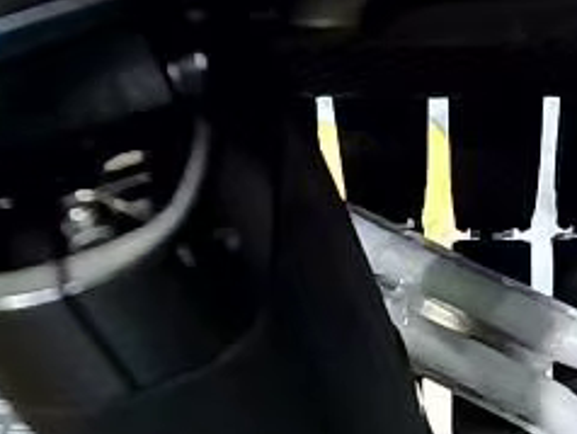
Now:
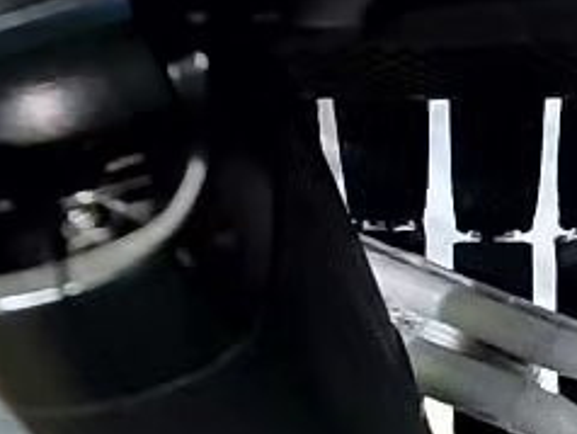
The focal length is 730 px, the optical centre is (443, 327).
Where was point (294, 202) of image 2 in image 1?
on the gripper
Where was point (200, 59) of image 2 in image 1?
on the gripper
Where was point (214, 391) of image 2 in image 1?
on the gripper
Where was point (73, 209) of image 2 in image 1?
on the gripper
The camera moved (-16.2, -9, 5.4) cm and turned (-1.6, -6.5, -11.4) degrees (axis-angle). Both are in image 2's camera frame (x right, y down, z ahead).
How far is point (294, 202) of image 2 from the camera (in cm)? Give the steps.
Match in image 1: it moves with the camera, so can't triangulate
Depth by eye ≈ 6.2 cm
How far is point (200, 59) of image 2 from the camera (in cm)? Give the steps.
Match in image 1: it moves with the camera, so can't triangulate
Depth by eye ≈ 5.5 cm
